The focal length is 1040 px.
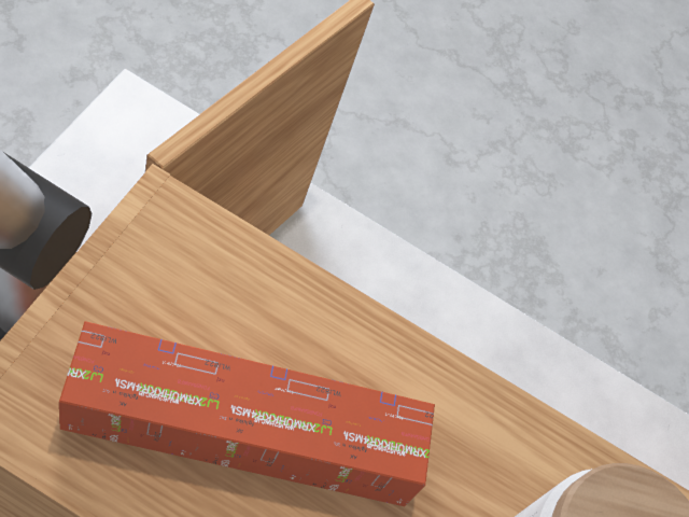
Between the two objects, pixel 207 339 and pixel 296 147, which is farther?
pixel 296 147

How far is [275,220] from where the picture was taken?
3.055 ft

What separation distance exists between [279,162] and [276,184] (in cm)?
4.0

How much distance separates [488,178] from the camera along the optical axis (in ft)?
7.301

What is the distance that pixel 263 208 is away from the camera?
0.873 m

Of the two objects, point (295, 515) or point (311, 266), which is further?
point (311, 266)

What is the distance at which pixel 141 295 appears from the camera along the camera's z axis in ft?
1.933

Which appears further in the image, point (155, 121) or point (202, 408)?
point (155, 121)

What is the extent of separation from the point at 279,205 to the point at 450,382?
34.5 cm

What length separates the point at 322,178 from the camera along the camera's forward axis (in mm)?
2129

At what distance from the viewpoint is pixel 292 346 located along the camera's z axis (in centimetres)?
59.5

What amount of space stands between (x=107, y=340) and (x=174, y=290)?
0.248 feet

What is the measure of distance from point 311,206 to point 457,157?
1292 mm

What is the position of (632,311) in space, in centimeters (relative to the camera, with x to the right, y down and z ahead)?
(59.5, 11.0, 214.1)

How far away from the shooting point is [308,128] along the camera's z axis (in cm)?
82.0

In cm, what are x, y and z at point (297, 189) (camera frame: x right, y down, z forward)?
(-4.2, -6.2, 91.9)

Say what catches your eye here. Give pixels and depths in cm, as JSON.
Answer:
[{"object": "box", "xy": [245, 415], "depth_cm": 52.5}]

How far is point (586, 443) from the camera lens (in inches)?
23.90
